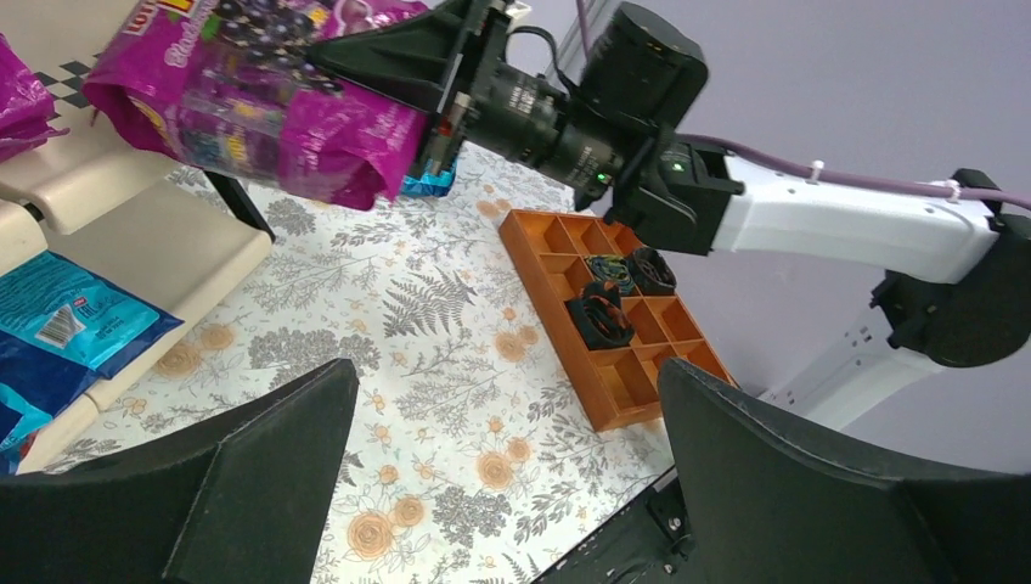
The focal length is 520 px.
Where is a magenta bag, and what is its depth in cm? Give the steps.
Position in the image: (206, 88)
Endpoints: (87, 98), (400, 105)
Apparent size = √((400 - 87)² + (105 - 98)²) = 313 px
Actual size ≈ 16.1 cm
Distance = focal length · actual size / apparent size = 520 · 16.1 / 313 = 26.7 cm
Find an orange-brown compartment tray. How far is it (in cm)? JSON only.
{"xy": [531, 240], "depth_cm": 83.2}
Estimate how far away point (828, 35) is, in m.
0.735
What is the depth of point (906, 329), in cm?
41.9
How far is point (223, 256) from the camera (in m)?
0.524
